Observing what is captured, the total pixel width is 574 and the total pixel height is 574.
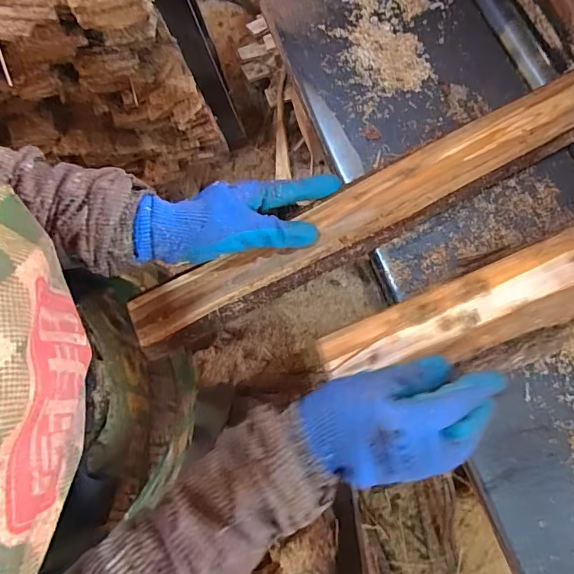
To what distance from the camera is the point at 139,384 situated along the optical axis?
0.469 metres

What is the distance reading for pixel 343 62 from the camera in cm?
45.1

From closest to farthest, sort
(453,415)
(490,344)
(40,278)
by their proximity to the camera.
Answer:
(40,278) → (453,415) → (490,344)

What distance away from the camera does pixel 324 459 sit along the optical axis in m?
0.353

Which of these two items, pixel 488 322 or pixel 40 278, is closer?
pixel 40 278

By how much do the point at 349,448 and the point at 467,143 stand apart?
0.297 metres

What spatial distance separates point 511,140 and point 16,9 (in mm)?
656

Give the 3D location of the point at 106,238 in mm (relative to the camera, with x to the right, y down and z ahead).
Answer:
(-140, -44, 376)

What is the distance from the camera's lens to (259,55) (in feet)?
4.132

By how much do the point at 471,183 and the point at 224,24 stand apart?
140.5 cm

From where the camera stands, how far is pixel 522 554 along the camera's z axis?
37.0cm

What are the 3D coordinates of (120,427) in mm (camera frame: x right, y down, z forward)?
(-135, 113, 423)

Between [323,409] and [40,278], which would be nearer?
[40,278]

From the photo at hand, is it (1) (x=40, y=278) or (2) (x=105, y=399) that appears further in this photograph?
(2) (x=105, y=399)

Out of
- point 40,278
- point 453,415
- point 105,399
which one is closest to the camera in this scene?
point 40,278

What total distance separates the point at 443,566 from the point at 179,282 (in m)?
1.085

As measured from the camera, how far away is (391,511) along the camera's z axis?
1194 mm

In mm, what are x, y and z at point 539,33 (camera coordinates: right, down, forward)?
(288, -289, 421)

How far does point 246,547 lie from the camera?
0.341 metres

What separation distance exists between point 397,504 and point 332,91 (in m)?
1.095

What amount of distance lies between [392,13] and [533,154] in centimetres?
23.2

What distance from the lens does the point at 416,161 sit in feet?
1.325

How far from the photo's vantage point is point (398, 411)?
1.074 feet
